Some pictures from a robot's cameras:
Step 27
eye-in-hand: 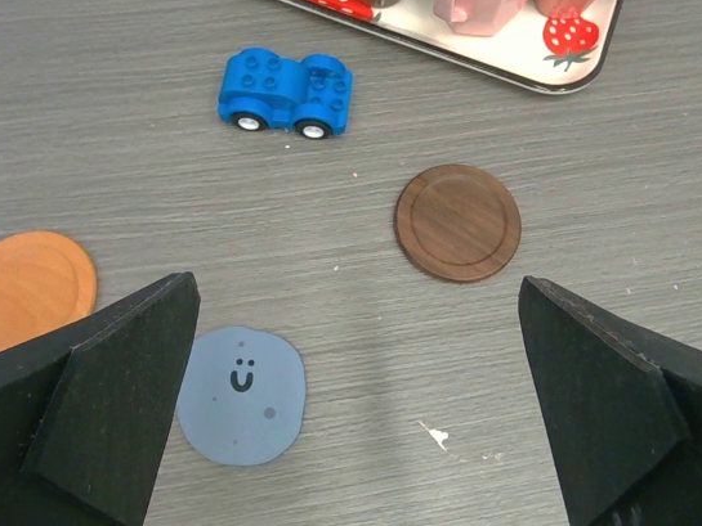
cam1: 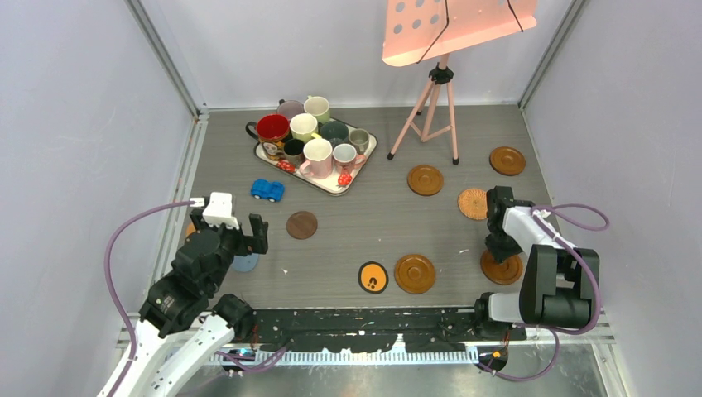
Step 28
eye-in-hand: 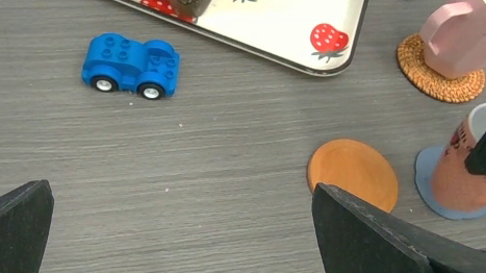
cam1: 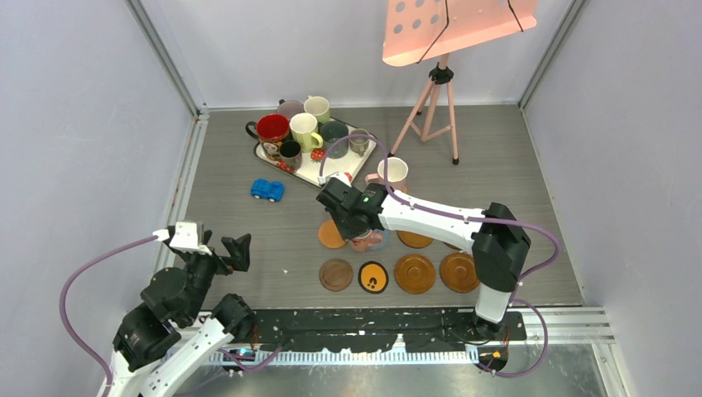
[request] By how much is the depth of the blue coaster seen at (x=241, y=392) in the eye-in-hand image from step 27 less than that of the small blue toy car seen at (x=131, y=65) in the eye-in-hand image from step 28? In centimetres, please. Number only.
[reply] 9.1
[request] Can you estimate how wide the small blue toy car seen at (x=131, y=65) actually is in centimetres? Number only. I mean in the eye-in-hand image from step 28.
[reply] 5.2
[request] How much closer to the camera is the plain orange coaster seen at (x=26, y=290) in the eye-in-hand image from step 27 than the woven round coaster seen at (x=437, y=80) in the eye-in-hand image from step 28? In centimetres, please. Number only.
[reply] 15.6
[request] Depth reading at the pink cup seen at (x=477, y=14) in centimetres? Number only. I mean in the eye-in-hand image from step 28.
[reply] 43.9
